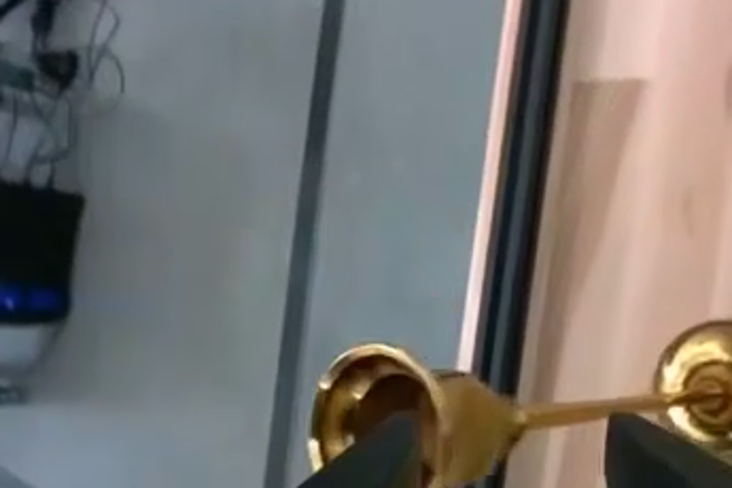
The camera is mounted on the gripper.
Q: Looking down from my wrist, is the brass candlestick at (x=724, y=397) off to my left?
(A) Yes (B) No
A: (B)
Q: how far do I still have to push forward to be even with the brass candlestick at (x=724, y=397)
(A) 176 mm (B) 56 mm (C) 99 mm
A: (A)
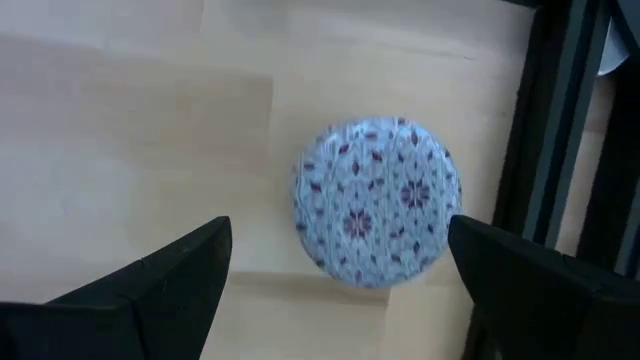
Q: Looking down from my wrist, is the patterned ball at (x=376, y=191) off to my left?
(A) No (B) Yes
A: (A)
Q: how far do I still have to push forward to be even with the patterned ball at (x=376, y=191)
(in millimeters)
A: 12 mm
